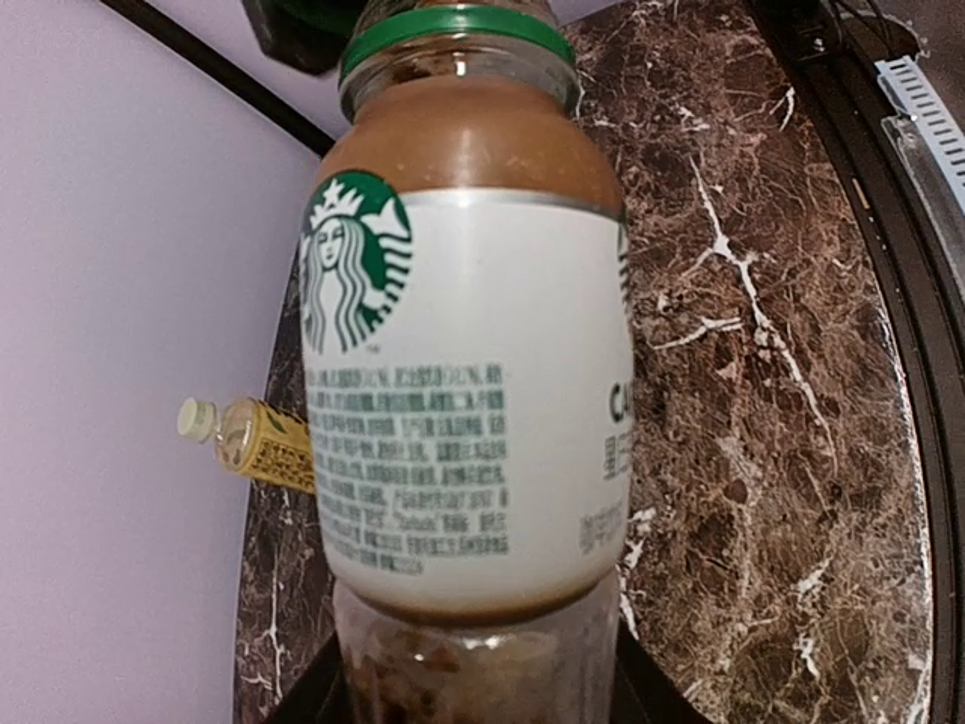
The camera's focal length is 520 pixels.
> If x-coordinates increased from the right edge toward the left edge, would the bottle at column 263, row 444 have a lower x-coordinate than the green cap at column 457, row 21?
no
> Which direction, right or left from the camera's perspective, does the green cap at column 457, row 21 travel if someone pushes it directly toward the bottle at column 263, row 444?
left
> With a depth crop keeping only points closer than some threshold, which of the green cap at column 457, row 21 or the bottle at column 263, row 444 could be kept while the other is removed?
the green cap
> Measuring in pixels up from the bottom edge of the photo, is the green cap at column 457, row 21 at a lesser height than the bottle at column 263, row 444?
no
